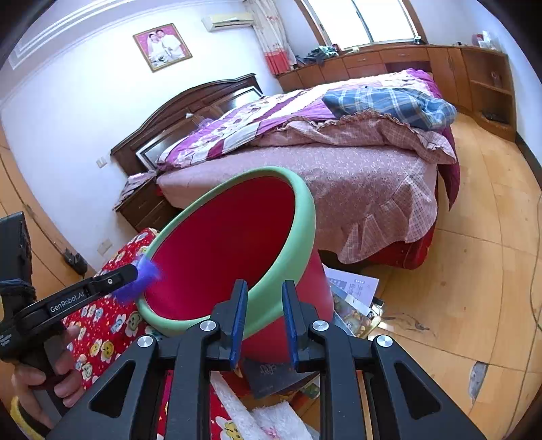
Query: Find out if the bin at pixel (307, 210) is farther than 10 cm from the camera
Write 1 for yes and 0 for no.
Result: 1
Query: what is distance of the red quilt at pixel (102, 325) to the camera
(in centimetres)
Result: Looks like 23.2 cm.
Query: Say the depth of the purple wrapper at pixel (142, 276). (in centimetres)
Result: 20.2 cm, roughly.
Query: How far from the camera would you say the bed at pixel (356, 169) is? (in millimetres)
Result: That's 437 mm.
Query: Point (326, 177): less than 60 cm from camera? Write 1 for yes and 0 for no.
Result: 1
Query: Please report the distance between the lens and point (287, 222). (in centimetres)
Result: Roughly 29.6 cm from the viewpoint.
